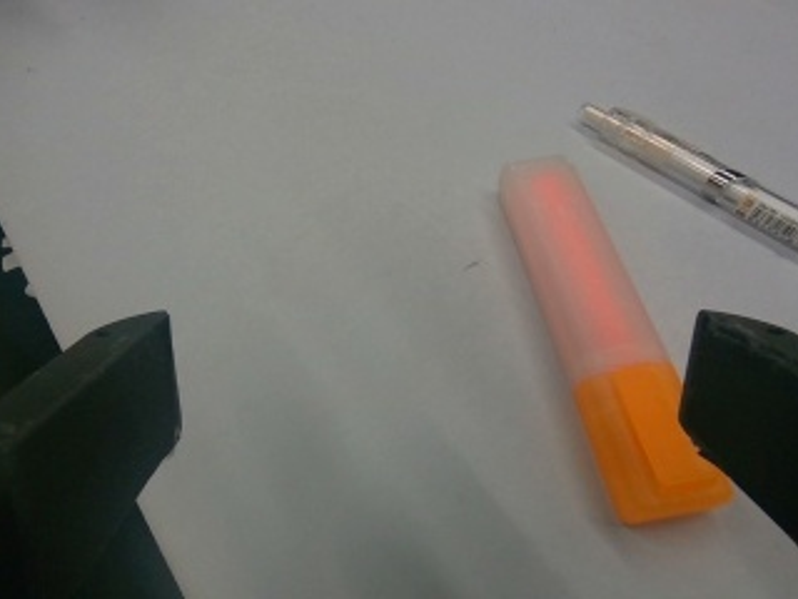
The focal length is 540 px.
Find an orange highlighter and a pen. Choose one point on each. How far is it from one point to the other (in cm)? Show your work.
Orange highlighter: at (602, 338), depth ≈ 14.9 cm
Pen: at (751, 208), depth ≈ 18.0 cm
Gap across the image ≈ 7.5 cm
Depth gap = 18.0 − 14.9 = 3.1 cm
Total distance = √(gap across the image² + depth gap²) = √(7.5² + 3.1²) = 8.1 cm
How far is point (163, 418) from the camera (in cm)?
8.8
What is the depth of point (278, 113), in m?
0.223
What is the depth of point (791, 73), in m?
0.224
